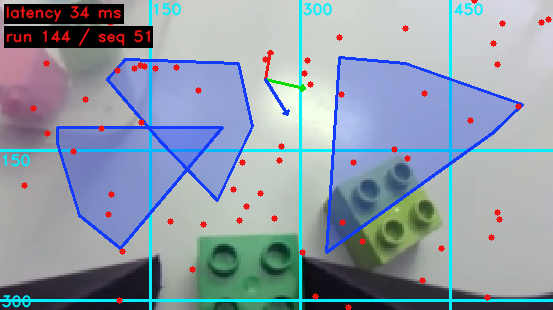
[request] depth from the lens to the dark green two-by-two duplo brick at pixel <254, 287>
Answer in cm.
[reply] about 9.9 cm
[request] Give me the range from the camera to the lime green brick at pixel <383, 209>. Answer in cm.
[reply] about 11.9 cm
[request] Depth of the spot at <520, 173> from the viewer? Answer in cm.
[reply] about 16.2 cm
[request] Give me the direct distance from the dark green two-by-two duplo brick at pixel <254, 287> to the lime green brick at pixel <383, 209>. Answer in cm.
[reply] about 5.2 cm
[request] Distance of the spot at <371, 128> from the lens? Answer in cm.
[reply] about 15.9 cm
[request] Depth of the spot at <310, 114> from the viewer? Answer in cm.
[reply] about 15.7 cm
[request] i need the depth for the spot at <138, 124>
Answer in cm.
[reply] about 14.3 cm
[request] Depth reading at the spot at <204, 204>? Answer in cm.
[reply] about 12.9 cm
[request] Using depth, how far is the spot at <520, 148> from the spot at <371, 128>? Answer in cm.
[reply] about 10.1 cm
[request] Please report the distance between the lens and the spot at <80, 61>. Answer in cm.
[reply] about 15.0 cm
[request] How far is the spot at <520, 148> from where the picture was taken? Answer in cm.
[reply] about 17.1 cm
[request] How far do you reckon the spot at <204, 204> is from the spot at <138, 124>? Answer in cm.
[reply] about 4.7 cm
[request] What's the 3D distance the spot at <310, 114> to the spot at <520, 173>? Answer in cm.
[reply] about 12.4 cm
